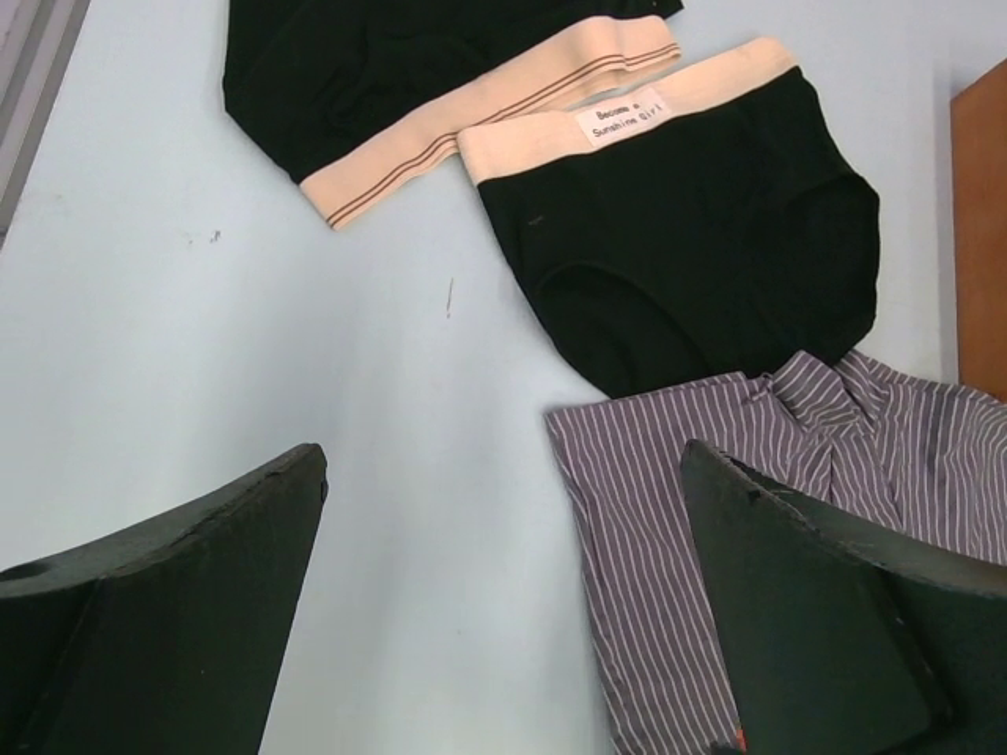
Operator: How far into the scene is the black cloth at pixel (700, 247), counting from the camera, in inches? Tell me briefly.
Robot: In this image, the depth of the black cloth at pixel (700, 247) is roughly 16.0 in.
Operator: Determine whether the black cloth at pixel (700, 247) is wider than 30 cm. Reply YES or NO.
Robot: NO
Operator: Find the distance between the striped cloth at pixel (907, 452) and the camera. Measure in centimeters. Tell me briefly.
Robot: In this image, the depth of the striped cloth at pixel (907, 452) is roughly 40.4 cm.
